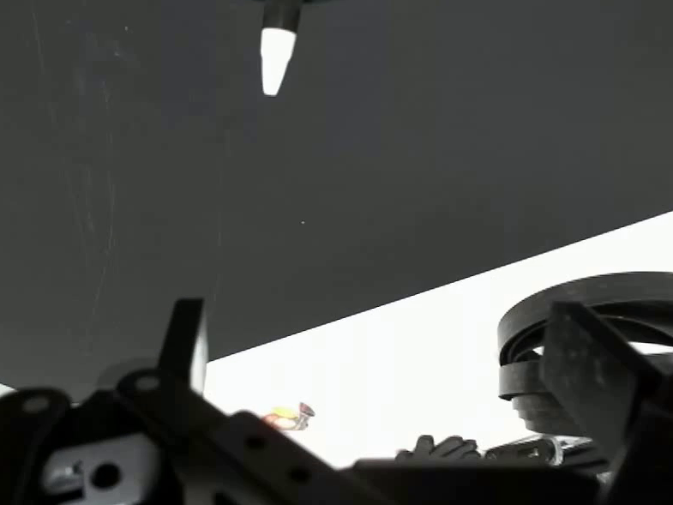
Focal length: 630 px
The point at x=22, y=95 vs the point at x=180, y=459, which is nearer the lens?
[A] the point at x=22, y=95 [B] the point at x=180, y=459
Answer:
B
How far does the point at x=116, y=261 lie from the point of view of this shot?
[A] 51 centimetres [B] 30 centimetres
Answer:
A
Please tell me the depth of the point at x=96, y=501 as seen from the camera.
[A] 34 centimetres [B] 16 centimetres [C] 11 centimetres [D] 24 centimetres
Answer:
C
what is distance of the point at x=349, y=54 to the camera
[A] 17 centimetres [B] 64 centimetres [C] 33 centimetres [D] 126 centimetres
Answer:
C
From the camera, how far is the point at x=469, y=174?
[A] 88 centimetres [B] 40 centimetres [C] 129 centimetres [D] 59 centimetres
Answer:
B
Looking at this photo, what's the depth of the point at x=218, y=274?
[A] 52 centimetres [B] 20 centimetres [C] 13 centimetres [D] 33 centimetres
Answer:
A
